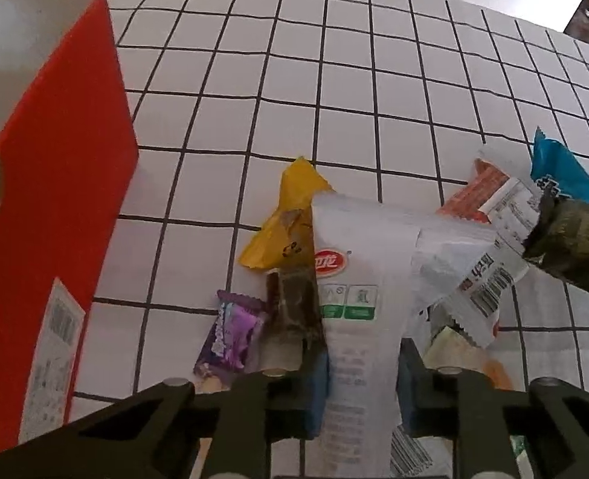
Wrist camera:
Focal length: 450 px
the yellow packet near (288, 221) camera depth (m):
0.198
closest to lens, the white checked tablecloth near (366, 70) or the open red box near (34, 203):
open red box
the purple candy near (234, 336) distance from viewpoint (m):
0.187
estimated depth of point (192, 206) (m):
0.227
farther item, point (466, 428) vs point (579, 138):
point (579, 138)
point (447, 192) depth estimate (m):
0.248
depth reading for point (585, 312) (m):
0.217
